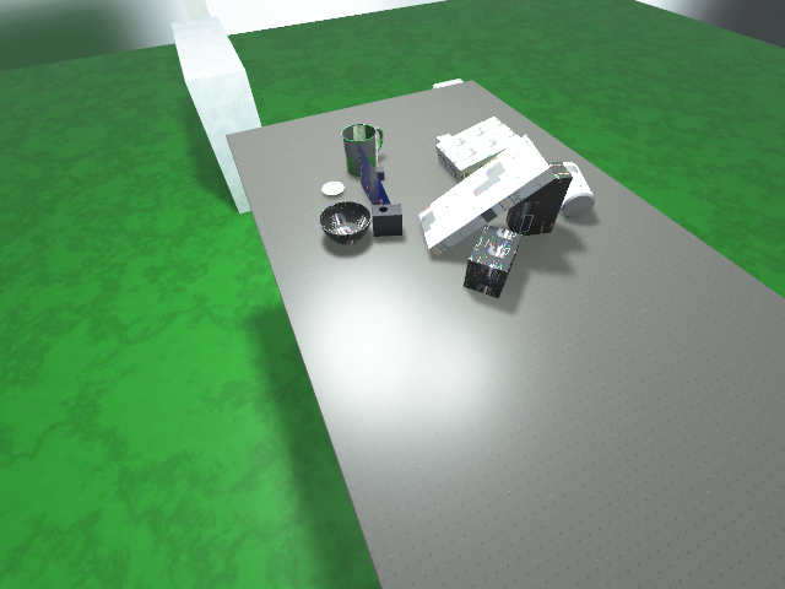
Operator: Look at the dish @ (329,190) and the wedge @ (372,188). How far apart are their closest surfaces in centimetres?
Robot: 4
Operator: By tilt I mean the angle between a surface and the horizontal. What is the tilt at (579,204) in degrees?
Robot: 90
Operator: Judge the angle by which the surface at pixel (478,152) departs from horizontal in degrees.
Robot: 13
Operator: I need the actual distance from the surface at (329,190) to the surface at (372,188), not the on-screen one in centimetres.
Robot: 13
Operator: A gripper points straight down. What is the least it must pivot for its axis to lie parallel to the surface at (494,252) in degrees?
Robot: 90
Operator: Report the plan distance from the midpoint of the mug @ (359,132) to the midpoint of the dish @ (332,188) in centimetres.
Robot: 12
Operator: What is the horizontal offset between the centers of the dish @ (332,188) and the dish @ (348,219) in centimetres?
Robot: 16
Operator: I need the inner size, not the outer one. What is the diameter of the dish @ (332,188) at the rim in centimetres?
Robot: 4
